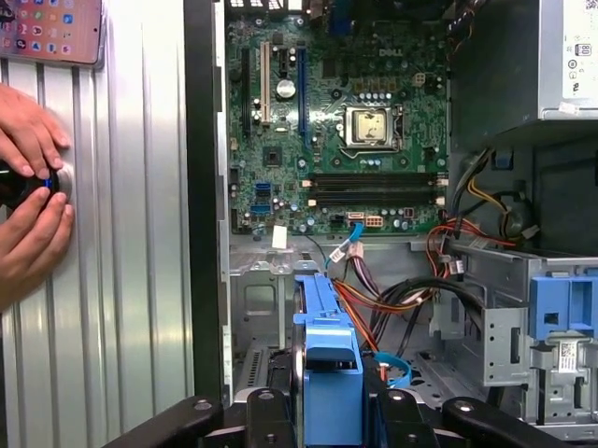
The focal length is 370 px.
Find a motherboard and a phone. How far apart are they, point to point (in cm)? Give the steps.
Motherboard: pixel (337, 111), depth ~ 40.6 cm
Phone: pixel (61, 32), depth ~ 39.9 cm
Gap across the image ~ 31.4 cm
Depth gap = 40.6 - 39.9 = 0.7 cm
Total distance = sqrt(gap across the image**2 + depth gap**2) = sqrt(31.4**2 + 0.7**2) = 31.4 cm
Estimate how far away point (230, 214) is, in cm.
40.9
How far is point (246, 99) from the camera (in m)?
0.400
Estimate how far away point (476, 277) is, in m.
0.353
